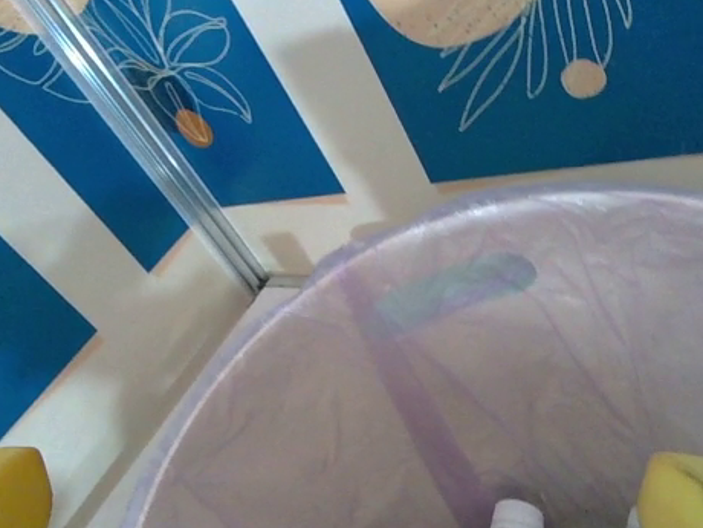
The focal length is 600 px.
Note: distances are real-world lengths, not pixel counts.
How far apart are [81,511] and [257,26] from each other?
2.043 feet

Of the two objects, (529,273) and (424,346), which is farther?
(424,346)

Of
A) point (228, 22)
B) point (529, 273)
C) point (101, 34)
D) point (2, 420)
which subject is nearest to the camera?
point (529, 273)

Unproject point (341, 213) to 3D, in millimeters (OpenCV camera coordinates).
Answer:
(-13, -65, 783)

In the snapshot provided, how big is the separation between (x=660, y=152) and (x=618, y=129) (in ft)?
0.132

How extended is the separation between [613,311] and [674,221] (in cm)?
5.7

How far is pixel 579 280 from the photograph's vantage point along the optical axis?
0.277 m

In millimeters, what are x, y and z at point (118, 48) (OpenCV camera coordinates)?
(-296, -274, 752)

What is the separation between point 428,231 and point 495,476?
0.173 meters

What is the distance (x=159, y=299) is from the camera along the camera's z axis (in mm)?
870

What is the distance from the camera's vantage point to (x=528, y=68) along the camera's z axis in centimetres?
51.5

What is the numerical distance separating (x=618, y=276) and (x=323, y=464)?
0.541 feet

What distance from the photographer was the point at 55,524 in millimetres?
748

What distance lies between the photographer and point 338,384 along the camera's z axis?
295 mm

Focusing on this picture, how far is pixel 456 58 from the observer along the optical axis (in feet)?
1.775

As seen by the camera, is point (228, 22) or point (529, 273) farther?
point (228, 22)

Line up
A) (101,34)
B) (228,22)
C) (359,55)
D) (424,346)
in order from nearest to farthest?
(424,346), (359,55), (228,22), (101,34)

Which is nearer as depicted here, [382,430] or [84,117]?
[382,430]

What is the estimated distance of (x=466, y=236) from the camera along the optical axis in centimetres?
27.3

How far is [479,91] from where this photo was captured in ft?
1.817

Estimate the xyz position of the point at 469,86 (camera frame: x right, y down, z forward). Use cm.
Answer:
(10.9, -16.3, 55.5)

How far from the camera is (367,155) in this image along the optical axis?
0.683 m

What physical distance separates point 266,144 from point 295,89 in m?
0.111
